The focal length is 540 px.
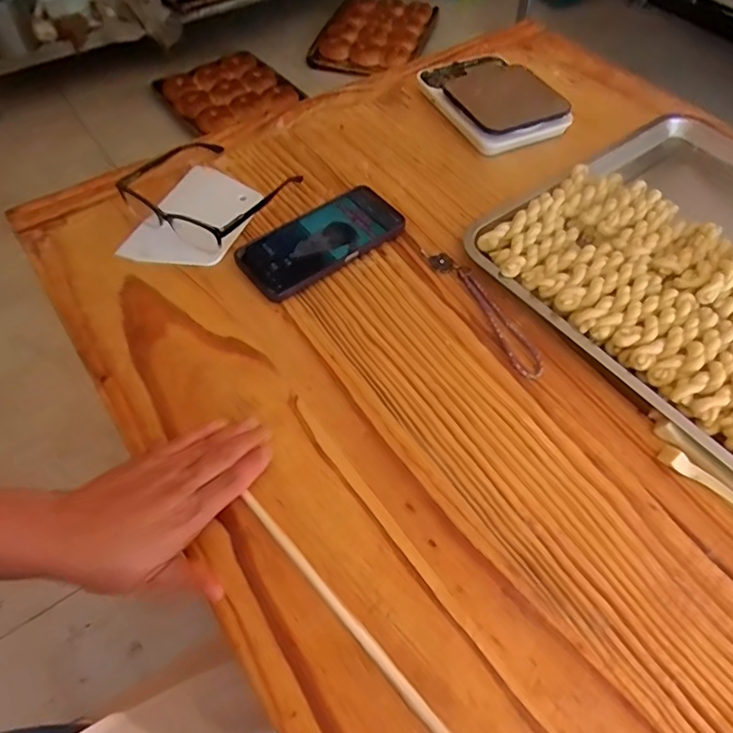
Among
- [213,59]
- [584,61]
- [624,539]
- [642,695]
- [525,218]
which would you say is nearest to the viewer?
[642,695]

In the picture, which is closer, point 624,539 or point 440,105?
point 624,539

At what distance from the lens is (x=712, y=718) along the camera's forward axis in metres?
0.321

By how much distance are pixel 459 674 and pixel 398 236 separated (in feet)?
1.233

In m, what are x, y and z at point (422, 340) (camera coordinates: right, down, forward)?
(0.049, -0.023, 0.464)

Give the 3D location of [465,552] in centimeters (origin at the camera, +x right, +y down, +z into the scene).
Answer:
(6.9, 13.0, 37.5)

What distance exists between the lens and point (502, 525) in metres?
0.385

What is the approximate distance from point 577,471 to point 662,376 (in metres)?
0.107

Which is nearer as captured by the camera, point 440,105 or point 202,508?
point 202,508

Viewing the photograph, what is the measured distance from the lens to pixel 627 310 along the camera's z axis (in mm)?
452

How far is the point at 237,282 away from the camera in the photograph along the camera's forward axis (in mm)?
502

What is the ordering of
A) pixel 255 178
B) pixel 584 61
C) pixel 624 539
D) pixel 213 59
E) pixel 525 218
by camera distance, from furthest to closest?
pixel 213 59
pixel 584 61
pixel 255 178
pixel 525 218
pixel 624 539

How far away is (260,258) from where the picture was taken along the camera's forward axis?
50.7 cm

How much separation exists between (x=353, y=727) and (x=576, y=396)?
0.945 ft

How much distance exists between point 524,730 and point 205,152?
2.006 feet

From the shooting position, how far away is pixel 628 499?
39.4cm

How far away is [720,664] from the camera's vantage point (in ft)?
1.106

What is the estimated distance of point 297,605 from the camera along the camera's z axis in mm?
355

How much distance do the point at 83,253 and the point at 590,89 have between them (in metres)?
0.631

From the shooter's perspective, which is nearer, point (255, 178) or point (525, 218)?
point (525, 218)

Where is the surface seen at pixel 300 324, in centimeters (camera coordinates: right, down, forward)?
(-6.0, -3.8, 48.2)

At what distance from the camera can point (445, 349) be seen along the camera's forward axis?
0.461 metres

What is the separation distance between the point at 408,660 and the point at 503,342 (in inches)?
10.24
